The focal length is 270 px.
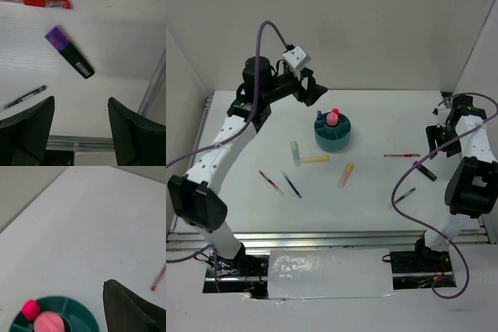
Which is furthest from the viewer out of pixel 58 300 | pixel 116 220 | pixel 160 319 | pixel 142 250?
pixel 116 220

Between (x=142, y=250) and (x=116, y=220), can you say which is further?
(x=116, y=220)

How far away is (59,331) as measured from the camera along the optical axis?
0.366 meters

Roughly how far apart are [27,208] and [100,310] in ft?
1.143

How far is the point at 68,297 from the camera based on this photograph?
0.454 m

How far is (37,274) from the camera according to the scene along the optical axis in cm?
59.5

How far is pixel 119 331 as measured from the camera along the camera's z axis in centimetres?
11.6

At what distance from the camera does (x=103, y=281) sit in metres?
0.583

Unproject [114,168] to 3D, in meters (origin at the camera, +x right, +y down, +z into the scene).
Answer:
(0.089, -0.237, 0.810)

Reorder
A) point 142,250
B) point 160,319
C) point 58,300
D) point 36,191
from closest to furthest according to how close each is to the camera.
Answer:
point 160,319 < point 58,300 < point 142,250 < point 36,191

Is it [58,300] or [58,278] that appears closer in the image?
[58,300]

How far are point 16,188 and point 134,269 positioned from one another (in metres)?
0.339

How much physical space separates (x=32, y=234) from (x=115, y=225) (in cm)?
20.6

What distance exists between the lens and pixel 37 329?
0.365 m

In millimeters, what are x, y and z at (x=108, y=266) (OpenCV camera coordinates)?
(53, 39, 606)

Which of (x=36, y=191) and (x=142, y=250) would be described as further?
(x=36, y=191)

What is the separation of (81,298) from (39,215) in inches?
10.34

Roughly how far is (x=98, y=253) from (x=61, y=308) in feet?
0.660

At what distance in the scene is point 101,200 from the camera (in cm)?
73.2

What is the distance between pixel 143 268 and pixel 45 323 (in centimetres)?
30.4

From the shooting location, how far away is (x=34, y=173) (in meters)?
0.689

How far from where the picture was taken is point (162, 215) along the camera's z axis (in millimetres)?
694

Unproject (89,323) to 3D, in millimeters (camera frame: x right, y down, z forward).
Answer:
(11, 131, 477)
